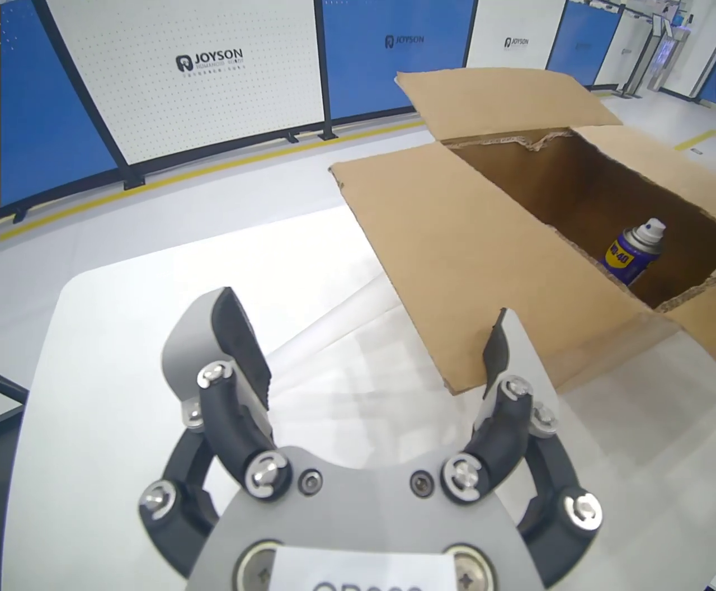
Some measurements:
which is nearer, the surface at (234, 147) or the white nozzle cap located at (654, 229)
the white nozzle cap located at (654, 229)
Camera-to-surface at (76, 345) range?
approximately 29 cm
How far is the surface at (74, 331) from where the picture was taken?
approximately 30 cm
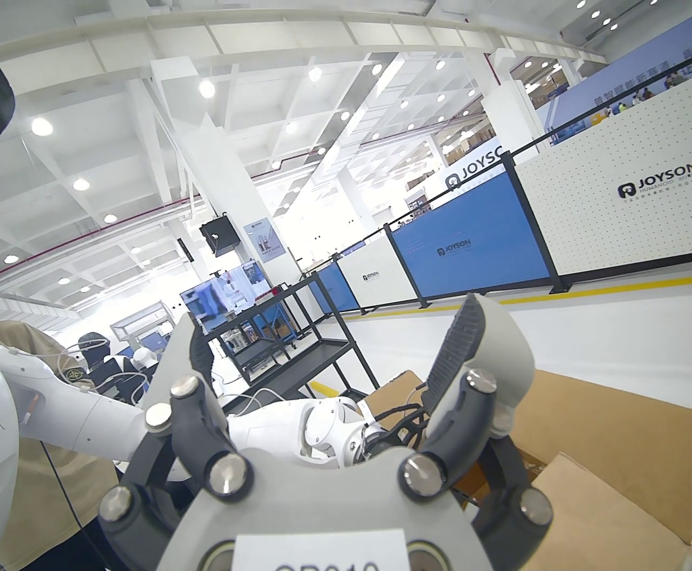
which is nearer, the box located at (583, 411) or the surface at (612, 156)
the box located at (583, 411)
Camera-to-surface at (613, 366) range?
approximately 120 cm
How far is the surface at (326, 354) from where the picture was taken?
approximately 116 cm
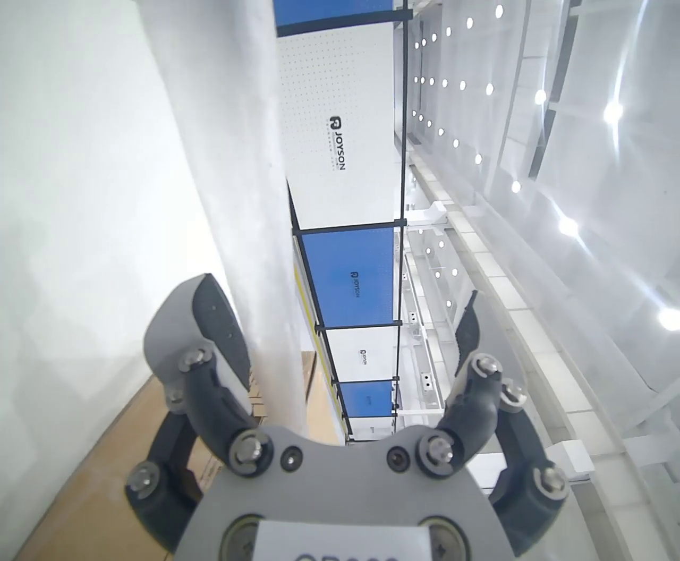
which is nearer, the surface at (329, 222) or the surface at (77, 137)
the surface at (77, 137)
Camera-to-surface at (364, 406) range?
approximately 462 cm
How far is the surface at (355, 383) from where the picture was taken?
approximately 416 cm
